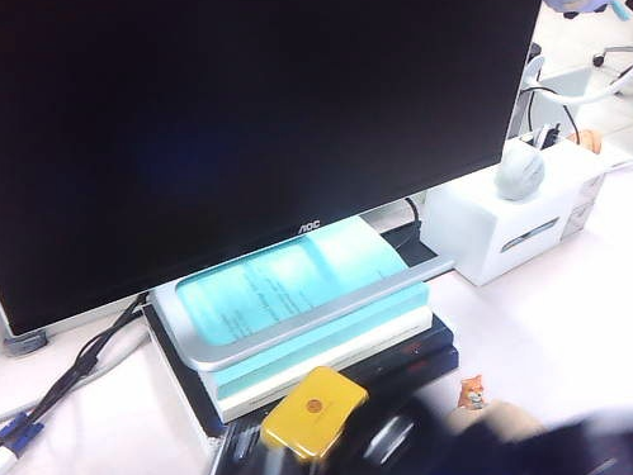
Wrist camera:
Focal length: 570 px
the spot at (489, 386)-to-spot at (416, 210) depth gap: 19.7 cm
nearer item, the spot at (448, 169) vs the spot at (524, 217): the spot at (448, 169)
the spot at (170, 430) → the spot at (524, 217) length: 48.7 cm
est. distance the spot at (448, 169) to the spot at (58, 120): 39.6 cm
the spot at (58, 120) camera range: 37.9 cm
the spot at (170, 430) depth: 60.1 cm
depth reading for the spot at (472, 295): 75.6 cm
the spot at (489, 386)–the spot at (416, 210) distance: 29.0 cm
